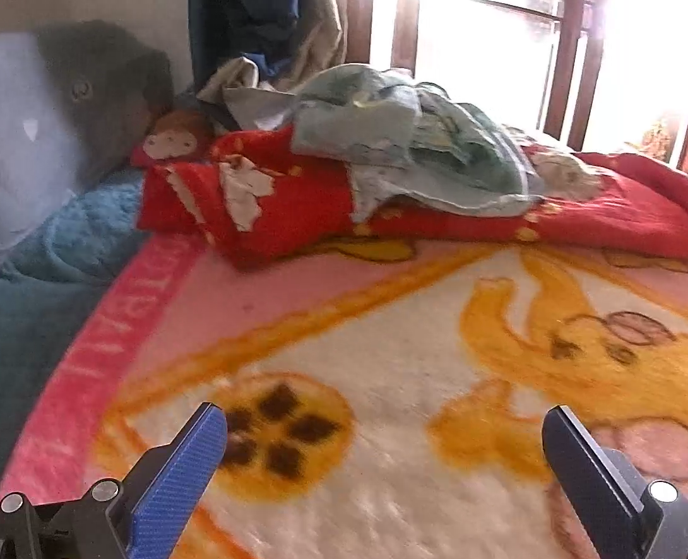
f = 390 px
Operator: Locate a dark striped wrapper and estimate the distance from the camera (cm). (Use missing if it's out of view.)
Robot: missing
Operator: Report the point-to-point distance between the spot at [346, 330] and the spot at [122, 465]. Report lengths in cm.
Robot: 17.9 cm
Operator: Does the photo show a red quilt? Yes or no?
Robot: yes
